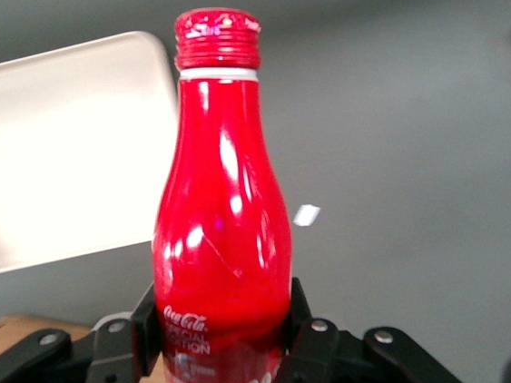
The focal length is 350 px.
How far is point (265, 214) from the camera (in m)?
0.114
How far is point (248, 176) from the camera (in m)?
0.113
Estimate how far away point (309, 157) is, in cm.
46.2
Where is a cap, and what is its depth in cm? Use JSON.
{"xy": [215, 37], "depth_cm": 10.9}
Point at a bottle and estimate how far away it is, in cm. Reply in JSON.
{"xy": [221, 244], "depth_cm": 10.9}
